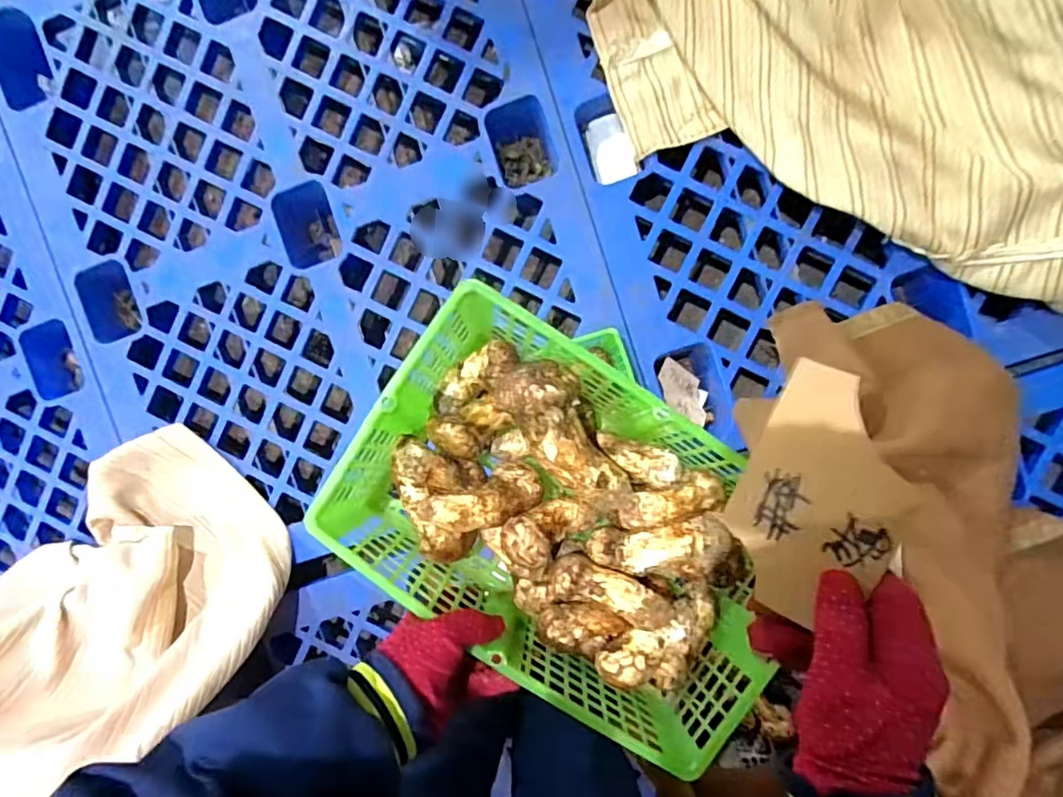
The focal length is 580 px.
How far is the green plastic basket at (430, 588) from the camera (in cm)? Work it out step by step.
Edge pixels: (374, 401), (775, 670)
True size ≈ 37.4 cm
Size in pixels = √((775 − 374)² + (670 − 401)²) = 483 px
Depth = focal length × true size / size in pixels = 580 × 37.4 / 483 = 44.9 cm
